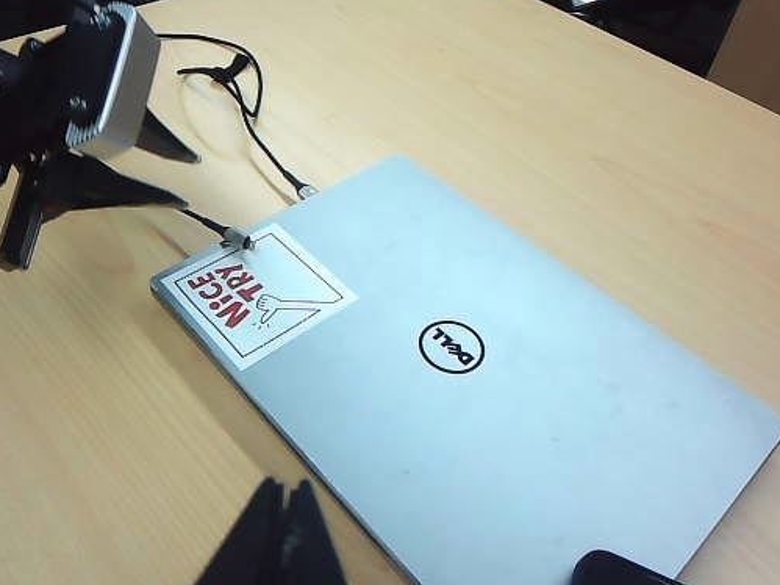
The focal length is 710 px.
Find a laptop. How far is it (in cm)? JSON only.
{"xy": [504, 393], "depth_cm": 41.0}
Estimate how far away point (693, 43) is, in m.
2.128
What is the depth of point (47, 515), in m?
0.359
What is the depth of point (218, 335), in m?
0.424
